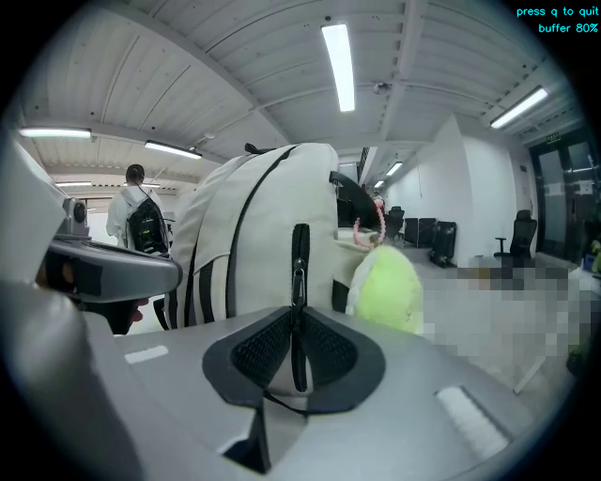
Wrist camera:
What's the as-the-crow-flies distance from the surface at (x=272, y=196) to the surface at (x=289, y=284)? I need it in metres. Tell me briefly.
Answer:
About 0.090 metres, straight-line.
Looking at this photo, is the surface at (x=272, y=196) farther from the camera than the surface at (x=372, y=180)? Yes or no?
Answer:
No
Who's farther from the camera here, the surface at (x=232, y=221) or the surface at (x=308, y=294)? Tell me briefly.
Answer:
I'd go with the surface at (x=232, y=221).
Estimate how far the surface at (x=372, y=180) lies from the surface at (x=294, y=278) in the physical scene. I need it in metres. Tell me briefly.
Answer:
They're about 5.364 metres apart.
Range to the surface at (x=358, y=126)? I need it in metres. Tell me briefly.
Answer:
Roughly 2.298 metres.
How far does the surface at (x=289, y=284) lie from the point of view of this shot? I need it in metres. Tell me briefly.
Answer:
The camera is 0.119 metres from the surface at (x=289, y=284).
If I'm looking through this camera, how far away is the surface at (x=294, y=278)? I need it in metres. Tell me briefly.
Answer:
Somewhere near 0.116 metres.
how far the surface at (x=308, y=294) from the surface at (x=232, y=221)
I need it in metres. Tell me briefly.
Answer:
Around 0.104 metres, point to point.
